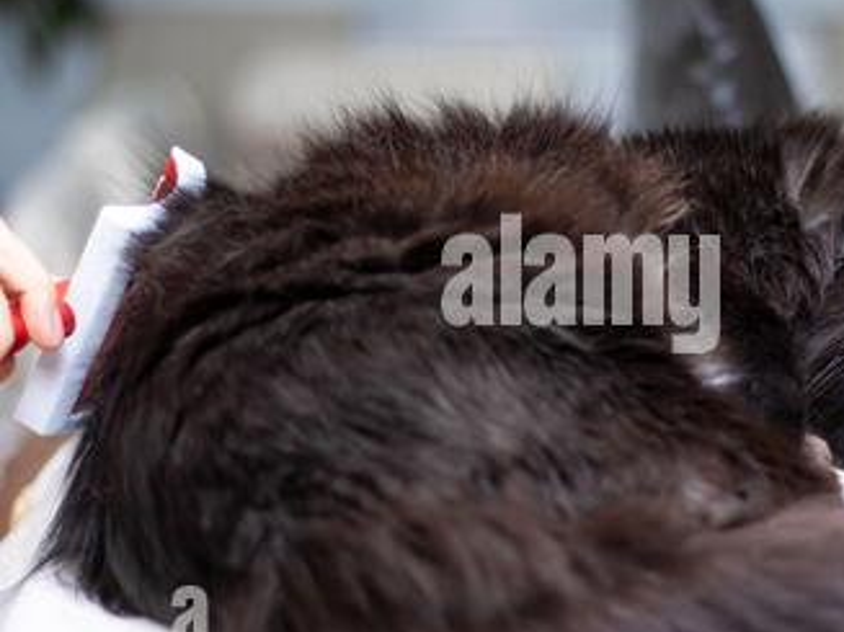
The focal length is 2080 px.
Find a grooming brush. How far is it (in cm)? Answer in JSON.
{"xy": [96, 300], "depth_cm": 87.5}
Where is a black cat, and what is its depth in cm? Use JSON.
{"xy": [538, 426], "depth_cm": 78.7}
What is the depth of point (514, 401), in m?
0.79
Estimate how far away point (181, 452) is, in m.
0.79
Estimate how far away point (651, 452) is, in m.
0.80
